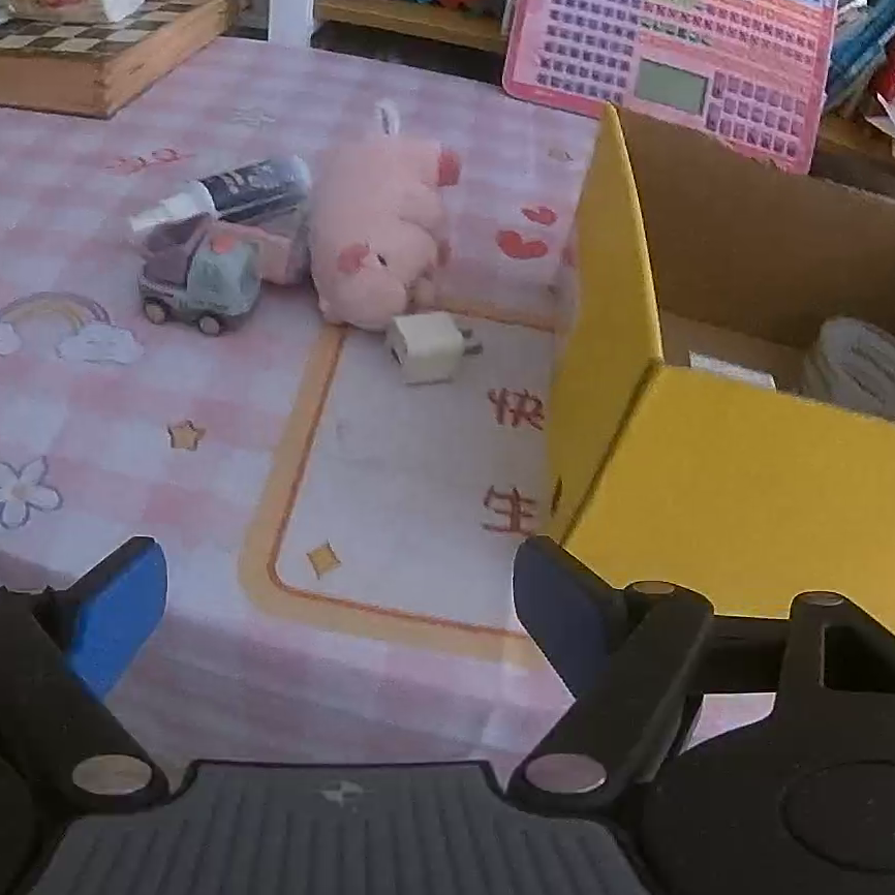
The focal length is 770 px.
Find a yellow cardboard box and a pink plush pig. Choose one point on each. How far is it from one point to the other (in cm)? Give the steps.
Yellow cardboard box: pixel (744, 492), depth ≈ 22.8 cm
Pink plush pig: pixel (376, 208), depth ≈ 37.2 cm
Offset across the image ≈ 16.6 cm
Depth offset = 37.2 - 22.8 = 14.4 cm
Total distance = √(offset across the image² + depth offset²) = √(16.6² + 14.4²) = 22.0 cm
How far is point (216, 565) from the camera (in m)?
0.280
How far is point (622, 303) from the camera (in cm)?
25.9
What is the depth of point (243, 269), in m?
0.366
